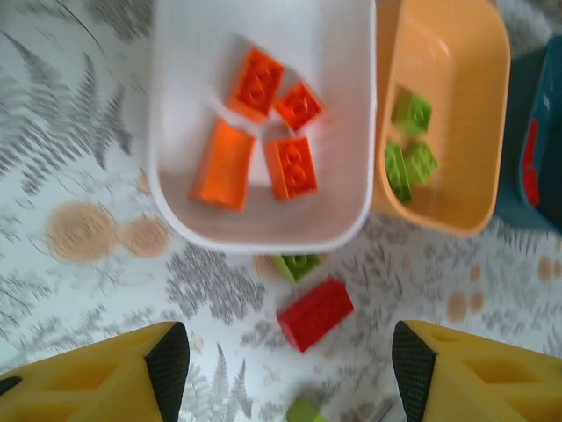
Prompt: Which of the two, the light green lego @ (420, 162) or the orange lego @ (219, 185), is closer to the gripper's fingertips right now?
A. the light green lego
B. the orange lego
Response: B. the orange lego

Prompt: To bring the orange lego @ (219, 185) to the red lego @ (305, 323), should the robot move it toward the left or the right side of the image?
A. left
B. right
Response: B. right

Prompt: On which side of the small green brick @ (413, 112) do the gripper's jaws appear in the photo, left or right?
A. right
B. left
Response: B. left

Prompt: To get the orange lego @ (219, 185) onto the red lego @ (305, 323), is the required image direction down or up?
A. down
B. up
Response: A. down

